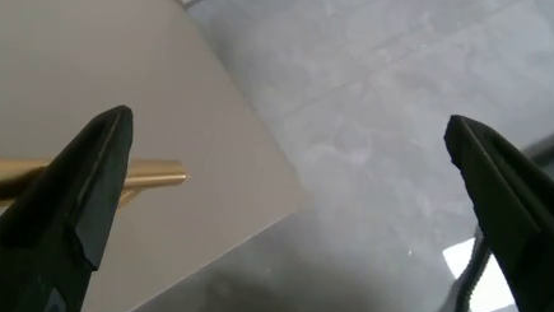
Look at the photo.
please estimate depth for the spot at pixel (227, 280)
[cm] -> Somewhere near 74.8 cm.
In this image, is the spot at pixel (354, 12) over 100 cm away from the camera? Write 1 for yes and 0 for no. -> 0
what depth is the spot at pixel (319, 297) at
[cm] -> Roughly 71.7 cm.
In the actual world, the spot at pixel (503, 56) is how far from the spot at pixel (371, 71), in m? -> It comes to 0.202 m.
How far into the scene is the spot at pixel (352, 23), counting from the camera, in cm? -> About 70.1 cm from the camera.
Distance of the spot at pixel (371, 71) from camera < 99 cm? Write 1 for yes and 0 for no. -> 1
